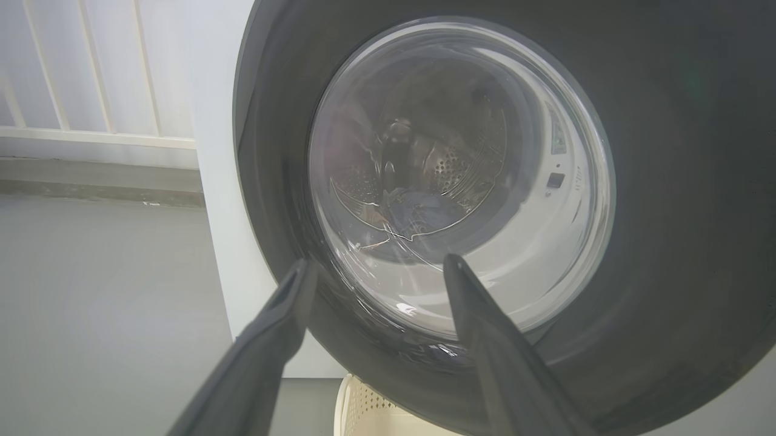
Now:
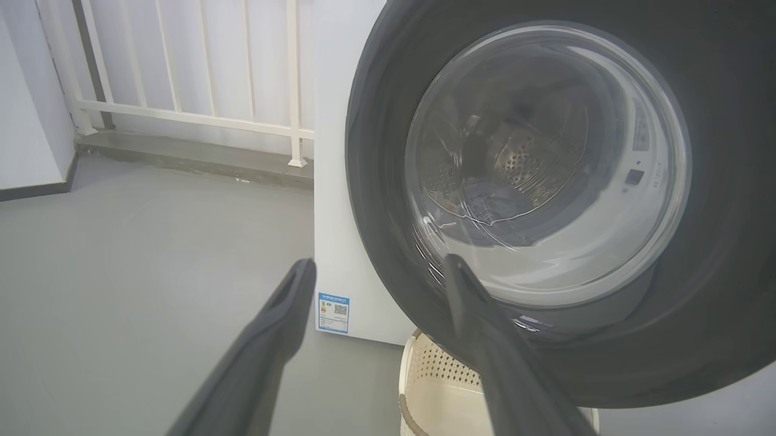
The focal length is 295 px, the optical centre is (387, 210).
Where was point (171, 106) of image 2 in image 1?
[56, 125]
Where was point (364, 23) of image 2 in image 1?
[242, 21]
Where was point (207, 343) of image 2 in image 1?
[102, 412]
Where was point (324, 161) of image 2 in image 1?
[217, 187]
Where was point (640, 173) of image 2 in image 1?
[561, 176]
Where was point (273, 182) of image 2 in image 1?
[190, 203]
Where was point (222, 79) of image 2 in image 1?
[116, 89]
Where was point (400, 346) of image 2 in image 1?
[339, 379]
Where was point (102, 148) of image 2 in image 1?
out of view
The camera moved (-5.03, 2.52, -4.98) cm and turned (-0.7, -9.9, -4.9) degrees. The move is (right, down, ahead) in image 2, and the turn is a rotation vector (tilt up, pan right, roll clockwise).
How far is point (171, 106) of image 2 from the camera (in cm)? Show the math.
Match in image 1: (56, 125)
Lens distortion: too large to triangulate
Depth by eye ≈ 116.3 cm
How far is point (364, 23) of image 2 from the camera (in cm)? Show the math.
Match in image 1: (242, 21)
Lens distortion: small
Corrected for the turn = (242, 21) rotated by (0.7, 9.9, 4.9) degrees = (315, 19)
Parallax in x = 315 − 364 = -49 px
Pixels from centre = 315 − 387 = -72 px
Depth = (focal length × move right − pixels from centre × move ahead) / parallax = (295 × (-5.03) − (-72) × (-4.98)) / (-49) = (-1483.85 − 358.56) / (-49) = -1842.41 / (-49) = 37.6 cm
